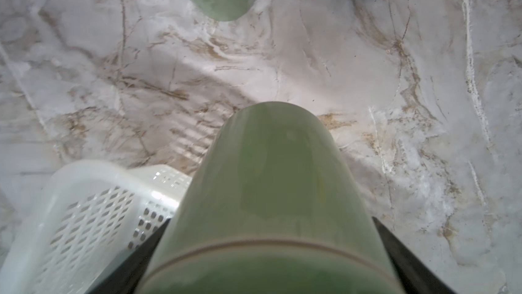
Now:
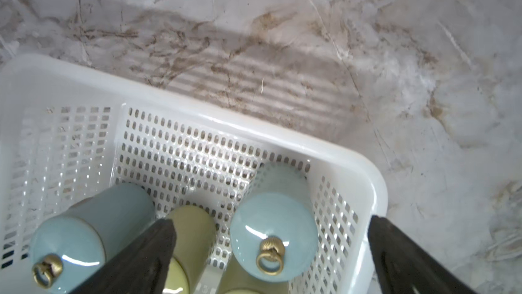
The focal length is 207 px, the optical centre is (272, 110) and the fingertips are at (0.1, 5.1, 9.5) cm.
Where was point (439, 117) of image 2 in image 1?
[448, 238]
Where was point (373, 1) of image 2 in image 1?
[424, 129]
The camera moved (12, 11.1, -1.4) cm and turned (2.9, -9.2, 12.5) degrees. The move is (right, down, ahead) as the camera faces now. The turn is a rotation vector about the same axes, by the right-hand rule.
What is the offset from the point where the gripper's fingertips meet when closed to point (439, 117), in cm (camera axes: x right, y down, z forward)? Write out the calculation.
Same point in image 1: (448, 238)
Lens distortion: small
With the camera's turn undone = (448, 238) rotated by (-2.9, 9.2, -12.5) degrees = (555, 224)
Parallax in x = 555 − 439 = 116 px
Pixels from centre = 555 − 272 = 283 px
Depth = (focal length × move right − pixels from centre × move ahead) ÷ parallax = (207 × 12 − 283 × (-1.4)) ÷ 116 = (2484 − (-396.2)) ÷ 116 = 2880.2 ÷ 116 = 24.8 cm
Right of the camera = (x − centre x) × depth ÷ focal length = (439 − 272) × 24.8 ÷ 207 = 20.0 cm
Down from the camera = (y − centre y) × depth ÷ focal length = (117 − 110) × 24.8 ÷ 207 = 0.8 cm
Offset = (right, down, depth) − fingertips = (20.0, 0.8, 24.8) − (0.1, 5.1, 9.5) = (19.9, -4.3, 15.3) cm
If I closed now, would that point be between the fingertips? no
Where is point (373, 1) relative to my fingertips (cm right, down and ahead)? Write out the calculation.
Same point in image 1: (424, 129)
Lens distortion: small
With the camera's turn undone = (424, 129) rotated by (-2.9, 9.2, -12.5) degrees = (485, 101)
Parallax in x = 485 − 373 = 112 px
Pixels from centre = 485 − 272 = 213 px
Depth = (focal length × move right − pixels from centre × move ahead) ÷ parallax = (207 × 12 − 213 × (-1.4)) ÷ 112 = (2484 − (-298.2)) ÷ 112 = 2782.2 ÷ 112 = 24.8 cm
Right of the camera ≈ 12.1 cm
Down from the camera ≈ -12.2 cm
Offset = (right, down, depth) − fingertips = (12.1, -12.2, 24.8) − (0.1, 5.1, 9.5) = (12.0, -17.3, 15.3) cm
If I closed now, would that point be between the fingertips? no
